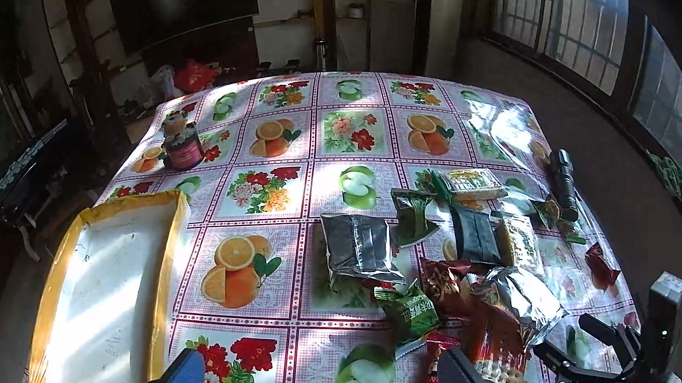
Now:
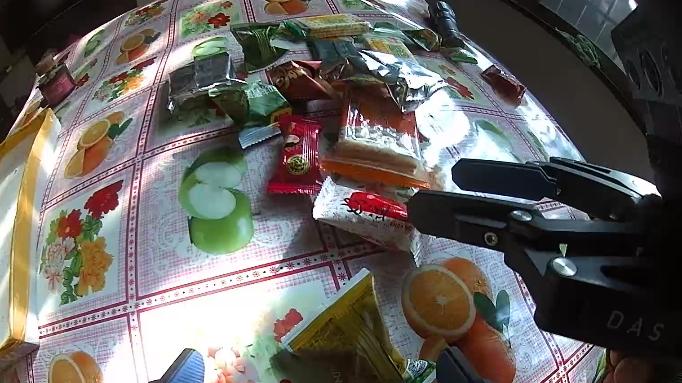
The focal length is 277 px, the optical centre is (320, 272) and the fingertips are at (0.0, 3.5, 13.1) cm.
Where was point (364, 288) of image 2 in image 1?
out of view
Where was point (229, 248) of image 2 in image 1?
out of view
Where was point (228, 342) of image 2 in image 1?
out of view
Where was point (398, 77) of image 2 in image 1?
[530, 319]
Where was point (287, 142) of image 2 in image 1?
[433, 369]
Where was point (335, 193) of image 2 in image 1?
out of view
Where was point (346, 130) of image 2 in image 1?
[477, 365]
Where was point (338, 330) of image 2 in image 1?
out of view
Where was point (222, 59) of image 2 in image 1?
[380, 230]
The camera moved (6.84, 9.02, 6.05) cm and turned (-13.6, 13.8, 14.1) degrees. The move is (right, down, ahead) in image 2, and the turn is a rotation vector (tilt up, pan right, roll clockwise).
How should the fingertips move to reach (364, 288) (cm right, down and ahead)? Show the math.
Same point in image 1: out of view, so can't triangulate
Estimated depth ≈ 12.4 cm
Right of the camera = (x - centre x) · depth / focal length = (364 - 320) · 12.4 / 277 = 2.0 cm
Down from the camera = (y - centre y) · depth / focal length = (288 - 272) · 12.4 / 277 = 0.7 cm
Offset = (right, down, depth) - fingertips = (2.0, 0.7, 12.4) - (0.0, 3.5, 13.1) = (2.0, -2.8, -0.7) cm
Between the fingers? no
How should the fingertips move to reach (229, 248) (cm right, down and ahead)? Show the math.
Same point in image 1: out of view, so can't triangulate
Estimated depth ≈ 15.0 cm
Right of the camera ≈ -5.1 cm
Down from the camera ≈ -1.4 cm
Offset = (right, down, depth) - fingertips = (-5.1, -1.4, 15.0) - (0.0, 3.5, 13.1) = (-5.1, -4.9, 1.9) cm
Between the fingers? no
